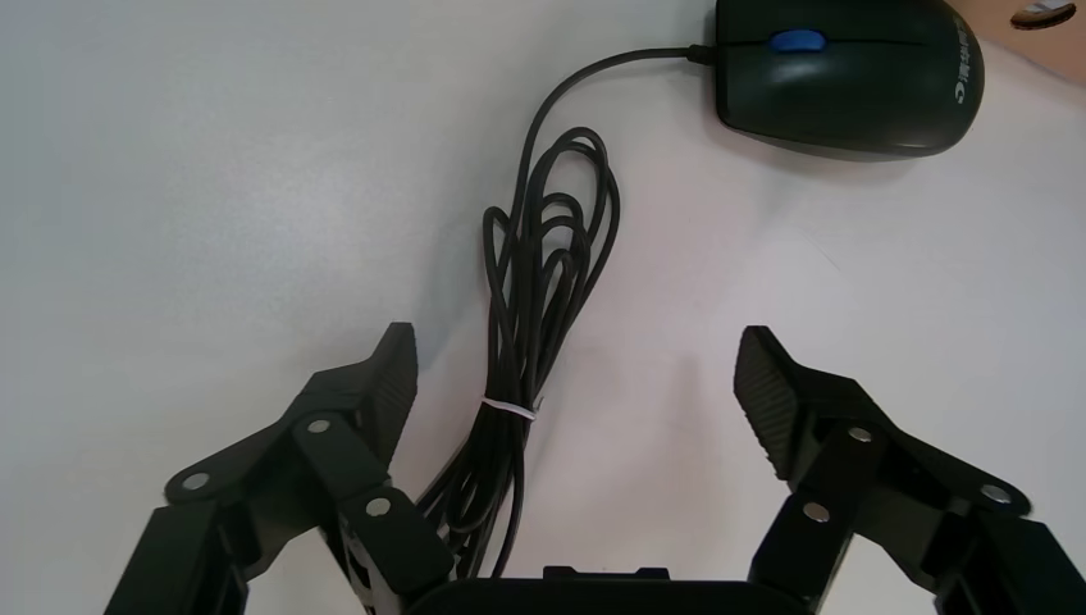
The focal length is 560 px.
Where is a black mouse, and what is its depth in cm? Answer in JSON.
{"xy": [839, 72], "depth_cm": 17.7}
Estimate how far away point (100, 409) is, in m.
0.148
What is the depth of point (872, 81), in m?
0.178
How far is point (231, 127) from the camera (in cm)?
15.7
